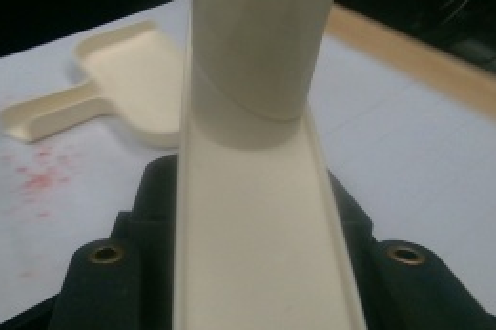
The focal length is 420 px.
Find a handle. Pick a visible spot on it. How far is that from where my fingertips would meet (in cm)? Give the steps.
Where the fingertips would meet: pixel (232, 201), depth ≈ 11.2 cm
Handle: pixel (39, 117), depth ≈ 31.6 cm
Forward = object depth − fingertip depth = 31.6 − 11.2 = 20.4 cm
Right of the fingertips ≈ -13.1 cm
Down from the fingertips ≈ -5.2 cm
Total distance = √(forward² + right² + down²) = √(20.4² + (-13.1)² + (-5.2)²) = 24.8 cm
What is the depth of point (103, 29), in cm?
44.9
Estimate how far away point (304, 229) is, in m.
0.08
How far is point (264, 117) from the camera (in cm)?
9.2
